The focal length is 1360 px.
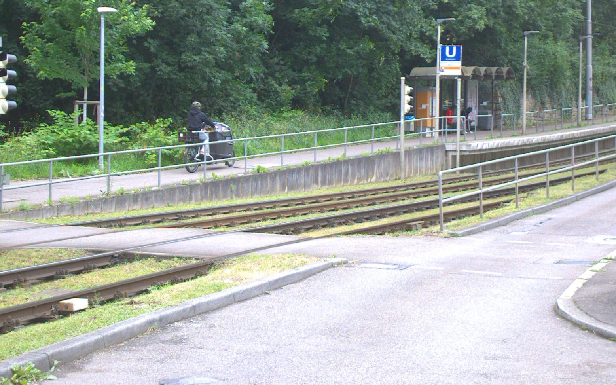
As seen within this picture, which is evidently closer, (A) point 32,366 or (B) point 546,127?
(A) point 32,366

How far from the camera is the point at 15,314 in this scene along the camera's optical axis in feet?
40.4

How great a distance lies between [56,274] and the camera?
16129mm

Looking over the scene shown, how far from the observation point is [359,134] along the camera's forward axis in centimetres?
4637

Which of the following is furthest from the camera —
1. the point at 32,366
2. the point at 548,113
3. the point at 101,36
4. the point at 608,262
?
the point at 548,113

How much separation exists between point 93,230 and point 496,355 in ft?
40.2

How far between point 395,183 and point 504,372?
97.2 feet

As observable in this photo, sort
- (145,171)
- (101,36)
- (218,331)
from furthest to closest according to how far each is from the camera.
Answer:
(101,36), (145,171), (218,331)

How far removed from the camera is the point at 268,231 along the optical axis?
2237 cm

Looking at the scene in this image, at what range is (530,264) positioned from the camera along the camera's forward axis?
1680 cm

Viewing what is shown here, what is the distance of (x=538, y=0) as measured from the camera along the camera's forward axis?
5797 centimetres

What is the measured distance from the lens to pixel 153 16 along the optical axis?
120 ft

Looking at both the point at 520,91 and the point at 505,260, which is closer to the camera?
the point at 505,260

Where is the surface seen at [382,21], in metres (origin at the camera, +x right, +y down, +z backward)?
(2.64, -6.02, -48.03)

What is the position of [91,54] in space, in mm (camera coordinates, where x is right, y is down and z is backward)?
(-6511, -4119, -40726)

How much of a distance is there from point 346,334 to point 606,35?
234 ft

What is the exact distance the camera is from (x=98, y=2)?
116ft

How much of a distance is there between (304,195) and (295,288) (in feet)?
65.0

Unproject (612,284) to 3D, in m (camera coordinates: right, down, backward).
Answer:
(3.19, 0.96, -14.28)

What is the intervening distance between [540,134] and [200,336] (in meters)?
45.1

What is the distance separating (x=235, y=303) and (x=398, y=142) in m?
34.9

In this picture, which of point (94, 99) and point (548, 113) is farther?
point (548, 113)

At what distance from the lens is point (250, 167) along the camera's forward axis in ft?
116
